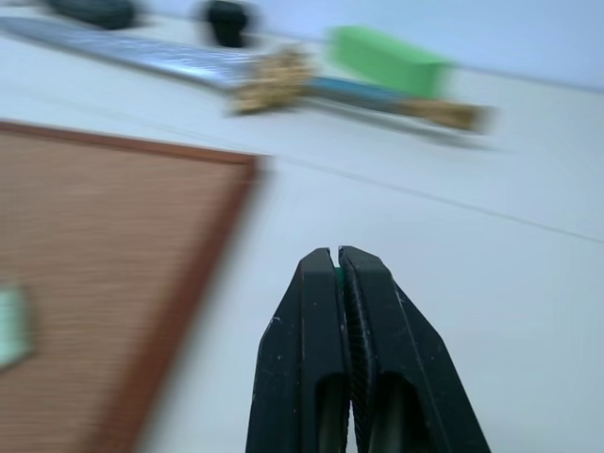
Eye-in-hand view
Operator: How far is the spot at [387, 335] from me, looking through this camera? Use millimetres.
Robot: 63mm
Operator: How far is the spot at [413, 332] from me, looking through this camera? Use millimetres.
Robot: 66mm
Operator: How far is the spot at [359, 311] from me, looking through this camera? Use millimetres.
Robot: 71mm
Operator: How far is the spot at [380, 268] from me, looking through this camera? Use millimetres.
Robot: 79mm
